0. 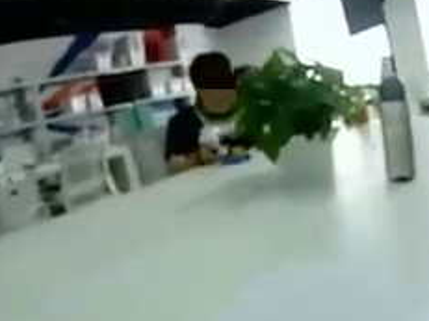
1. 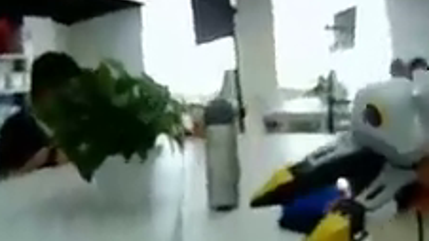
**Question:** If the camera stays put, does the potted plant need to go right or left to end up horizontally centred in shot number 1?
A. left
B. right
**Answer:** B

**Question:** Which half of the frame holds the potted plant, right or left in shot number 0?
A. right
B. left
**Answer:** A

